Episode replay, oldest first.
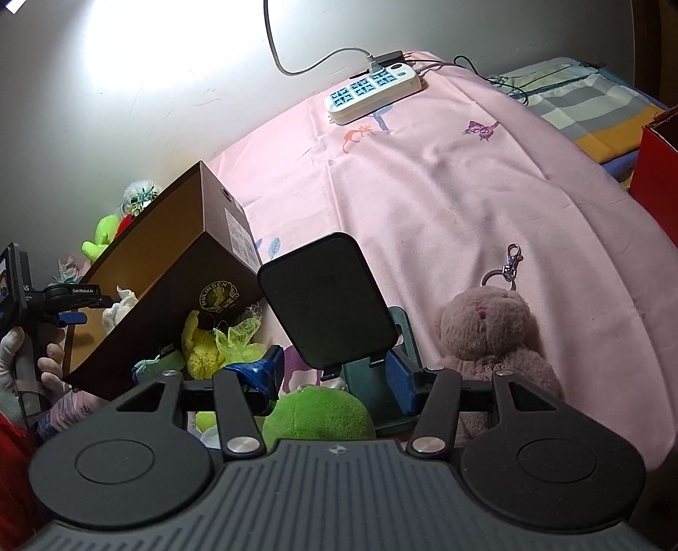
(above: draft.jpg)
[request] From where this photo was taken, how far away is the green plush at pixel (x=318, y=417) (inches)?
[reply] The green plush at pixel (x=318, y=417) is at a depth of 7.1 in.
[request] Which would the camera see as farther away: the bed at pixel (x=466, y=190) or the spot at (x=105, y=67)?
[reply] Between the bed at pixel (x=466, y=190) and the spot at (x=105, y=67), the greater distance from the camera belongs to the spot at (x=105, y=67).
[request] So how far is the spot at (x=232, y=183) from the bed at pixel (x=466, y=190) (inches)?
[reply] The estimated distance from the bed at pixel (x=466, y=190) to the spot at (x=232, y=183) is 16.9 in.
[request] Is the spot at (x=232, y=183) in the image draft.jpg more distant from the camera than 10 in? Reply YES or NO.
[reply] YES
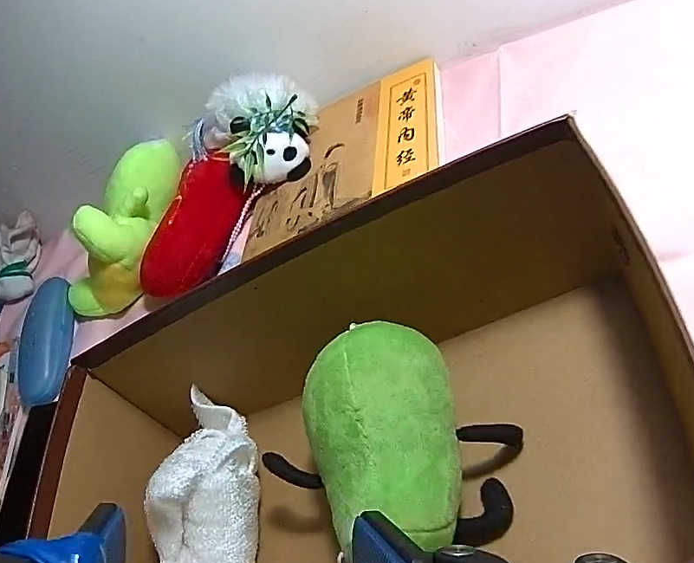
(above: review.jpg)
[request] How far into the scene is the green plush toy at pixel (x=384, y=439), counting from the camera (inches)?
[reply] The distance between the lens and the green plush toy at pixel (x=384, y=439) is 11.2 in.
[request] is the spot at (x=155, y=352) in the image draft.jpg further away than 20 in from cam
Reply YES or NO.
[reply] NO
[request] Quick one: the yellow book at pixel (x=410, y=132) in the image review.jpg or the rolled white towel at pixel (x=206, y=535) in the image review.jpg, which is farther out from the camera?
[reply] Checking the rolled white towel at pixel (x=206, y=535) in the image review.jpg against the yellow book at pixel (x=410, y=132) in the image review.jpg, the farther from the camera turns out to be the yellow book.
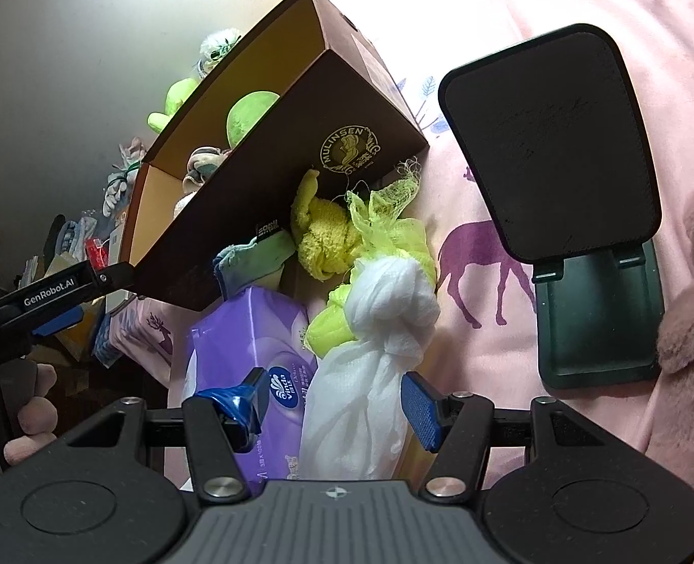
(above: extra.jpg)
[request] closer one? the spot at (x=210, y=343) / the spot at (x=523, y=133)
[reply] Between the spot at (x=210, y=343) and the spot at (x=523, y=133), the one that comes first in depth is the spot at (x=523, y=133).
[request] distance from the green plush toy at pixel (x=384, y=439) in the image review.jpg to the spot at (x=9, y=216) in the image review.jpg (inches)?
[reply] distance from the green plush toy at pixel (x=384, y=439) in the image review.jpg to the spot at (x=9, y=216) in the image review.jpg is roughly 28.7 in
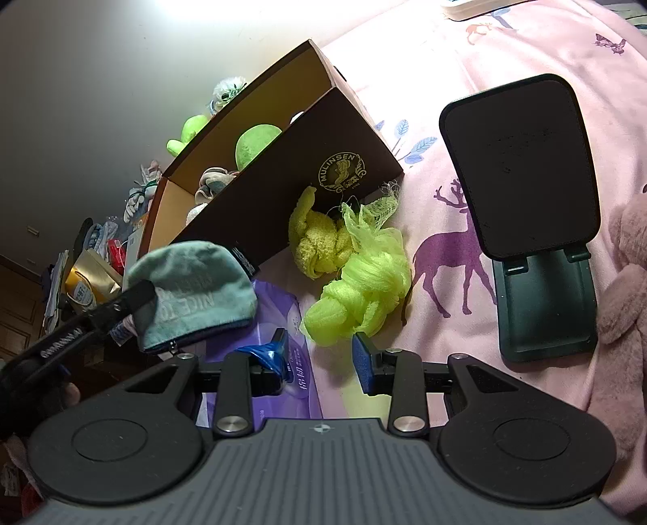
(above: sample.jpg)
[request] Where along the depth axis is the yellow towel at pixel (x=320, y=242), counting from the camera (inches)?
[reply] In this image, the depth of the yellow towel at pixel (x=320, y=242) is roughly 9.9 in.
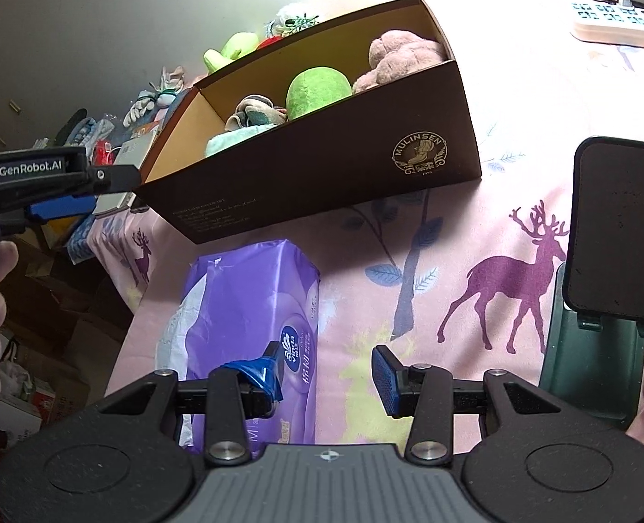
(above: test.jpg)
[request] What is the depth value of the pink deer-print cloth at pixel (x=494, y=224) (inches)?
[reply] From the lens, the pink deer-print cloth at pixel (x=494, y=224) is about 9.4 in away.
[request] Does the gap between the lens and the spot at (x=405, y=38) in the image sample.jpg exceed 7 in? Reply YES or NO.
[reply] YES
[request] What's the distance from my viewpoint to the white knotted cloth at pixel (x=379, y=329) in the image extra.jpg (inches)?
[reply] Relative to the camera, the white knotted cloth at pixel (x=379, y=329) in the image extra.jpg sits at a depth of 7.2 in.
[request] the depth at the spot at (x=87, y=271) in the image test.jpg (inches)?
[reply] The spot at (x=87, y=271) in the image test.jpg is at a depth of 41.5 in.
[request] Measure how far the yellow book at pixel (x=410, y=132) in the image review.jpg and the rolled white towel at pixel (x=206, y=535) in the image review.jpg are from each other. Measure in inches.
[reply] The vector from the yellow book at pixel (x=410, y=132) in the image review.jpg to the rolled white towel at pixel (x=206, y=535) in the image review.jpg has a length of 13.7 in.
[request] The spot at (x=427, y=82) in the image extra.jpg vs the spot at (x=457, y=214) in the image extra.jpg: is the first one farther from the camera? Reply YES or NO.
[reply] YES
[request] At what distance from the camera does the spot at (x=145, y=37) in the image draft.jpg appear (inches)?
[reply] The z-distance from the camera to the spot at (x=145, y=37) in the image draft.jpg is 16.5 in.
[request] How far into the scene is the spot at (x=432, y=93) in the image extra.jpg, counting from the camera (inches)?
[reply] The depth of the spot at (x=432, y=93) in the image extra.jpg is 11.5 in.
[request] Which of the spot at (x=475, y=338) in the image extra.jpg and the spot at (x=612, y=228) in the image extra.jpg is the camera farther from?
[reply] Looking at the spot at (x=475, y=338) in the image extra.jpg and the spot at (x=612, y=228) in the image extra.jpg, the one further back is the spot at (x=475, y=338) in the image extra.jpg.
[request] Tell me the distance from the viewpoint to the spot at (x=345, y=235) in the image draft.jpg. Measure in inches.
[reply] The depth of the spot at (x=345, y=235) in the image draft.jpg is 7.2 in.
